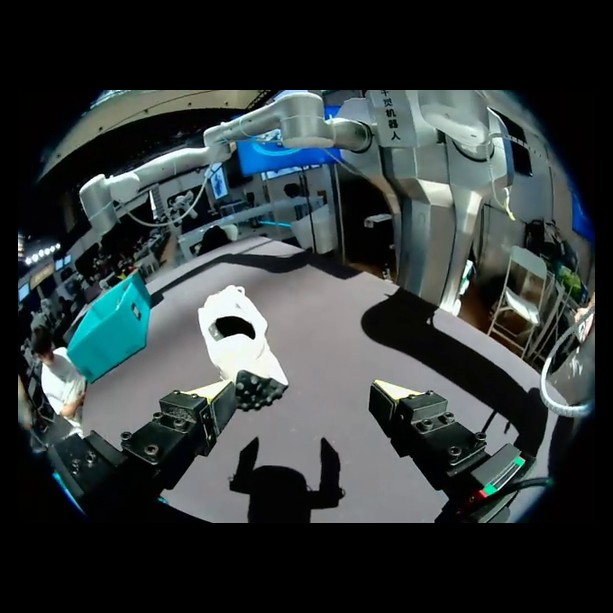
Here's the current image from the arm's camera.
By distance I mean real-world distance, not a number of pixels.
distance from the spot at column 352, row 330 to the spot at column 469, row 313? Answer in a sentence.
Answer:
The Euclidean distance from the spot at column 352, row 330 to the spot at column 469, row 313 measures 1672 millimetres.
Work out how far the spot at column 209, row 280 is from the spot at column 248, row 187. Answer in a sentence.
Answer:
From the spot at column 209, row 280 to the spot at column 248, row 187 it is 5369 millimetres.
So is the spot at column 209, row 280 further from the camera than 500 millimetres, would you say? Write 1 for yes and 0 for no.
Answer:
1
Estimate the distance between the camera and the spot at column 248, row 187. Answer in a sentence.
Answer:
From where the picture was taken, the spot at column 248, row 187 is about 4541 millimetres away.
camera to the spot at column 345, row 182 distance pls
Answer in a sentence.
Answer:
The spot at column 345, row 182 appears at a camera distance of 1567 millimetres.
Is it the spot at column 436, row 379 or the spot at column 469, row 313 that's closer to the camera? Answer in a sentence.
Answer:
Of the spot at column 436, row 379 and the spot at column 469, row 313, the shallower in depth is the spot at column 436, row 379.
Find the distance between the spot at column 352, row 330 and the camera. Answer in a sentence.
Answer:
Looking through the camera, the spot at column 352, row 330 is about 354 millimetres away.
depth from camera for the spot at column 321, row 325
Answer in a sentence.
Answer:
As far as I can tell, the spot at column 321, row 325 is 376 millimetres from the camera.
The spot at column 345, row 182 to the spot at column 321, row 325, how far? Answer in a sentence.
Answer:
The 3D distance between the spot at column 345, row 182 and the spot at column 321, row 325 comes to 1813 millimetres.
